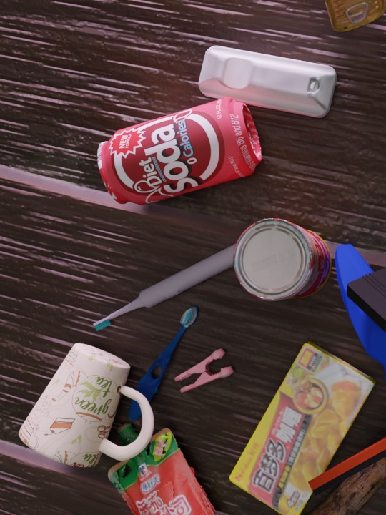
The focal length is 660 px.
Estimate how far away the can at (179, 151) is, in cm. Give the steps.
Edge pixels: (100, 175), (257, 130)
Physical size ≈ 15.5 cm
Apparent size = sqrt((257 - 100)^2 + (175 - 130)^2) = 163 px
Depth = focal length * physical size / apparent size = 660 * 15.5 / 163 = 62.8 cm
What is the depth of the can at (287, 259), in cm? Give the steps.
Edge pixels: (233, 258), (331, 258)
Physical size ≈ 8.6 cm
Apparent size = 331 - 233 = 98 px
Depth = focal length * physical size / apparent size = 660 * 8.6 / 98 = 57.9 cm
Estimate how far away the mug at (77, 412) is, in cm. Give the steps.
Edge pixels: (123, 360), (58, 462)
Physical size ≈ 11.7 cm
Apparent size = sqrt((123 - 58)^2 + (462 - 360)^2) = 121 px
Depth = focal length * physical size / apparent size = 660 * 11.7 / 121 = 63.8 cm
